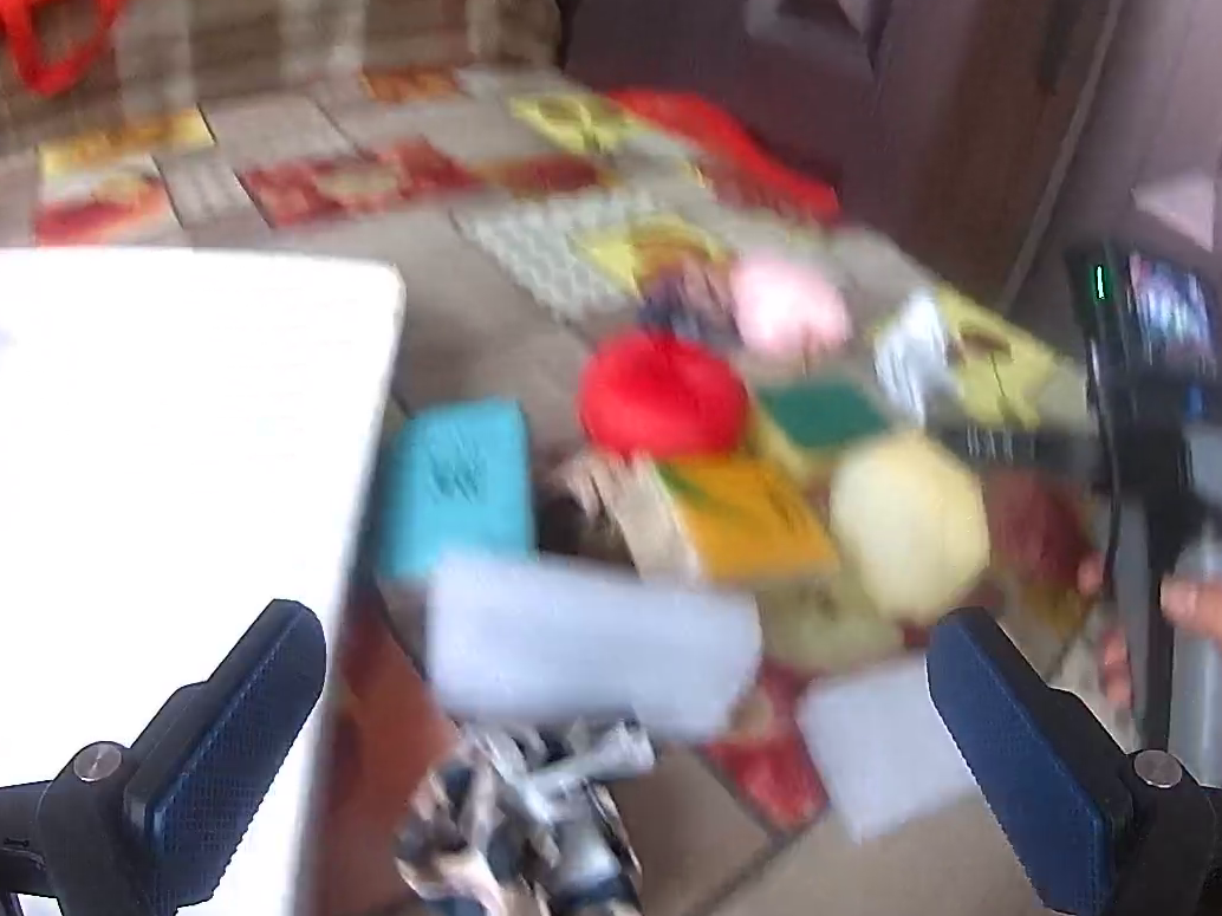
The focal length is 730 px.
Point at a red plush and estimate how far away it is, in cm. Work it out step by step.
Position in the image: (660, 392)
Endpoints: (577, 389), (749, 401)
Span in the image = sqrt((749 - 577)^2 + (401 - 389)^2) = 172 px
Real span ≈ 6.8 cm
Distance from the camera = focal length * real span / span in the image = 730 * 6.8 / 172 = 28.9 cm
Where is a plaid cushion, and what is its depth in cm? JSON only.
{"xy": [279, 33], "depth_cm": 64.1}
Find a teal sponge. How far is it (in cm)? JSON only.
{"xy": [459, 488], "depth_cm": 23.4}
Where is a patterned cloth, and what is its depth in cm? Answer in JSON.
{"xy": [528, 837], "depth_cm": 15.4}
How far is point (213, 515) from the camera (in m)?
0.236
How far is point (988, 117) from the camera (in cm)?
53.3
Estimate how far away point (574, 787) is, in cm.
16.0
